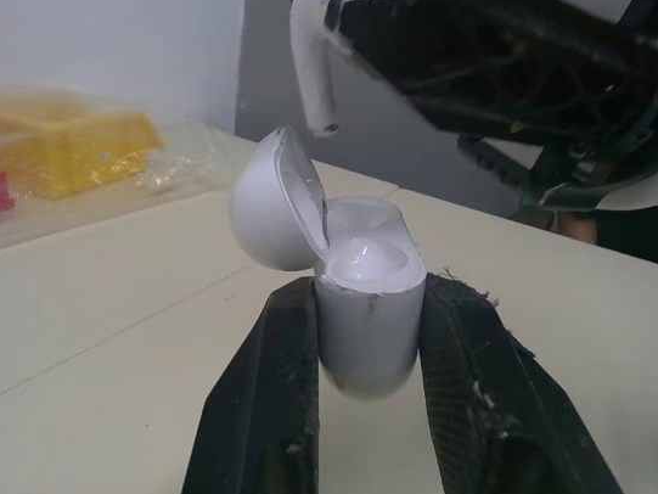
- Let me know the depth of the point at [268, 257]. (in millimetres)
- approximately 87mm
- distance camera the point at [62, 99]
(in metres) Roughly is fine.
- approximately 0.54m
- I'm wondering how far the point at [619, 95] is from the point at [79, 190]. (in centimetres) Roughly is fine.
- approximately 48cm
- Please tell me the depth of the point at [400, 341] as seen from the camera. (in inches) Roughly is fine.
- approximately 3in
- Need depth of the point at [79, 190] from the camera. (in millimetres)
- approximately 470mm
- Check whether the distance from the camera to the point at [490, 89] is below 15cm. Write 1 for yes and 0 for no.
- 1
